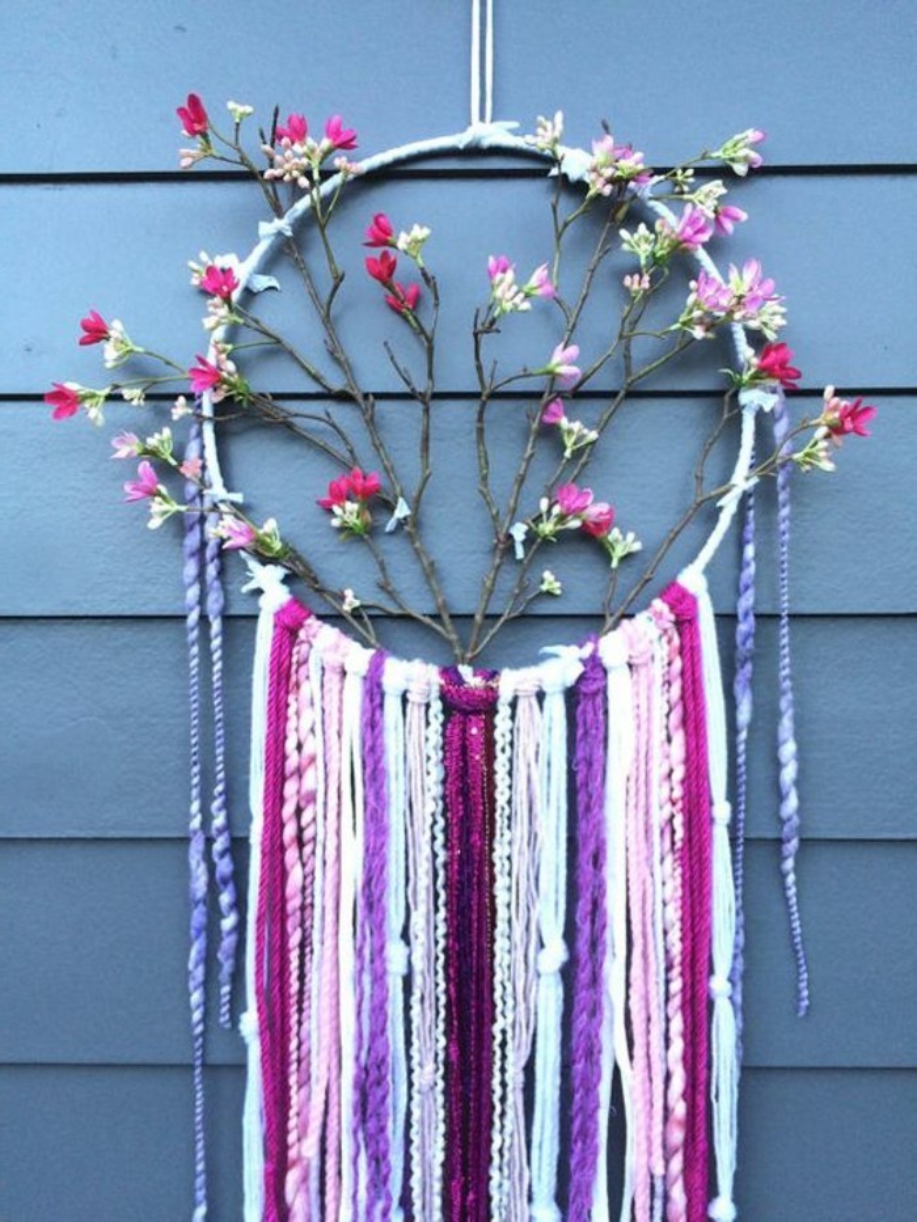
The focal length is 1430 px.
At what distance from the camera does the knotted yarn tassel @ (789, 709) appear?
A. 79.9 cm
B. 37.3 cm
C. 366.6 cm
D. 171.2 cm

A

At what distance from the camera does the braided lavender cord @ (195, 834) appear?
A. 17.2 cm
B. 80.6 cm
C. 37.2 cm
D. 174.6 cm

B

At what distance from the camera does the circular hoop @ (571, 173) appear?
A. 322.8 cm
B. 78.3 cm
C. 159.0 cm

B

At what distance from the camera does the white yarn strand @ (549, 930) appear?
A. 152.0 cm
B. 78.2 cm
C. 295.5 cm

B

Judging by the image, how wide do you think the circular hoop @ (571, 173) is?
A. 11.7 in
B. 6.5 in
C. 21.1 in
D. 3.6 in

A

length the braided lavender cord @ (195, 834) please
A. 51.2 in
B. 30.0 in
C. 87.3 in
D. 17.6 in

D

